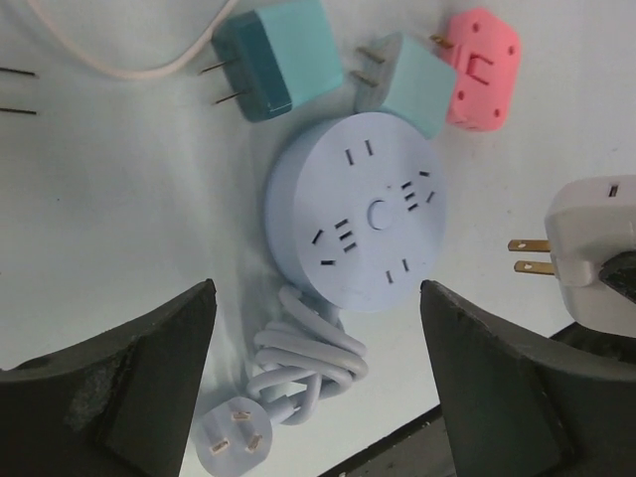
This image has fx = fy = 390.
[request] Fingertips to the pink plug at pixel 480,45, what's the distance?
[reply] I estimate 186mm.
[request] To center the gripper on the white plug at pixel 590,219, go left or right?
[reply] Right, judging by the image.
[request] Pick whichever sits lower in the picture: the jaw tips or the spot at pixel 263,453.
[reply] The spot at pixel 263,453 is lower in the picture.
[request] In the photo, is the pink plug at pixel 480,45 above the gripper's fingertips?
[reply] Yes.
